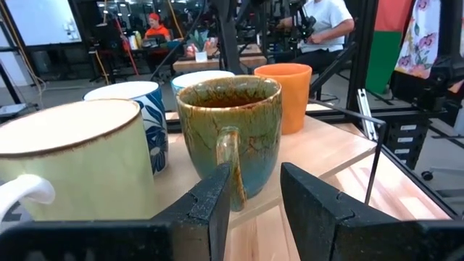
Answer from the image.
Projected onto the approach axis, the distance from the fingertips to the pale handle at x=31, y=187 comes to 1.2 cm.
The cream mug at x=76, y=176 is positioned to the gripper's left.
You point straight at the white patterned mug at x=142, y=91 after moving 11.2 cm to the left and 1.0 cm up.
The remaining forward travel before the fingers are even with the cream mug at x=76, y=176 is 2.6 cm.
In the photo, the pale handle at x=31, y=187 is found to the left of the gripper.
